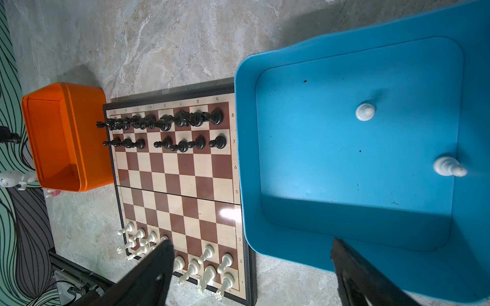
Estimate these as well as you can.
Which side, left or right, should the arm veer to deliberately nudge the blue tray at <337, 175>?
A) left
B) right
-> B) right
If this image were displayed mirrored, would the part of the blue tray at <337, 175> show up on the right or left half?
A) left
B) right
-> A) left
